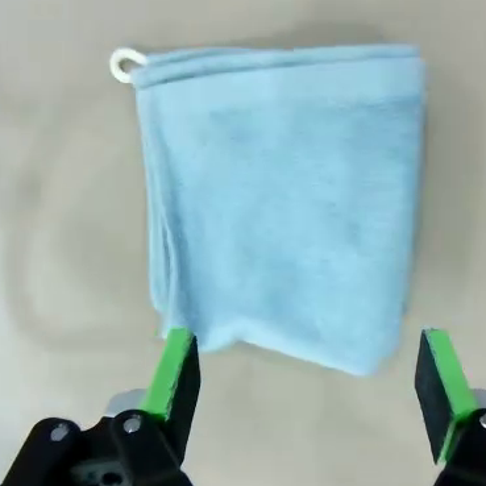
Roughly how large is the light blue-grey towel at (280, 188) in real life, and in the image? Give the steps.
True size ~ 17.3 cm
Edges: (277, 50), (284, 351)
Size in pixels = sqrt((284 - 277)**2 + (351 - 50)**2) = 301 px
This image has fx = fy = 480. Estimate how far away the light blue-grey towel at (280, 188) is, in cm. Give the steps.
Depth = focal length * true size / size in pixels = 480 * 17.3 / 301 = 27.6 cm
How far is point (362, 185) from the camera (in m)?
0.256
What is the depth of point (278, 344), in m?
0.278
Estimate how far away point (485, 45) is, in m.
0.239
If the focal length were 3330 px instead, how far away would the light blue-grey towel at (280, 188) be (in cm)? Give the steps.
Depth = focal length * true size / size in pixels = 3330 * 17.3 / 301 = 191.4 cm
